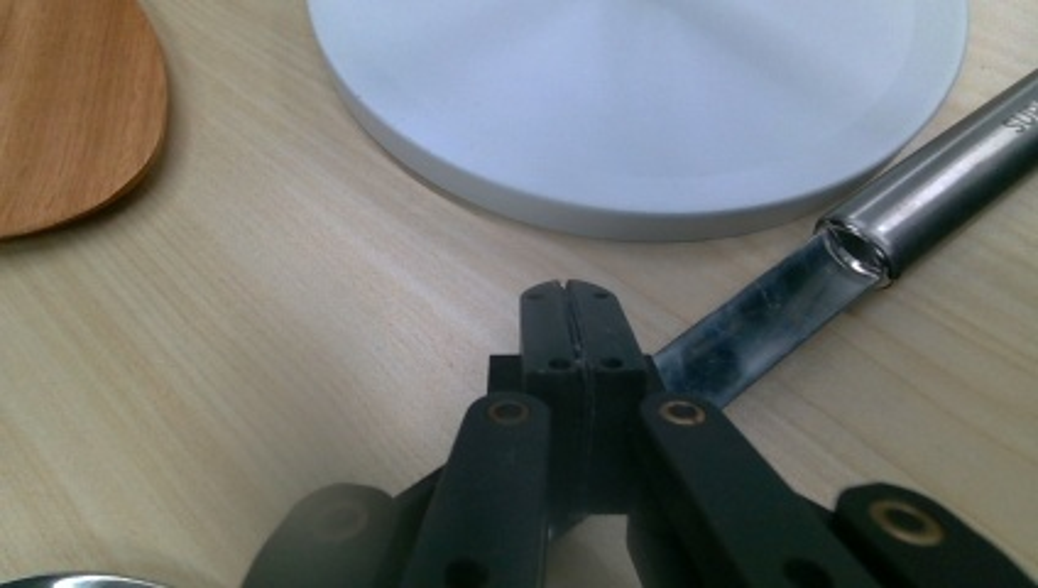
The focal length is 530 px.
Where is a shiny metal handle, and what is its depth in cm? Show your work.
Location: (921, 202)
Endpoints: (926, 148), (973, 214)
Span in the image = √((973 - 926)² + (214 - 148)²) = 81 px
Actual span ≈ 1.9 cm
Depth = focal length × actual span / span in the image = 530 × 1.9 / 81 = 12.4 cm
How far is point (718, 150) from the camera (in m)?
0.132
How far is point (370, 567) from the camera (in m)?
0.051
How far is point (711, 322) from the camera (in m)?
0.111
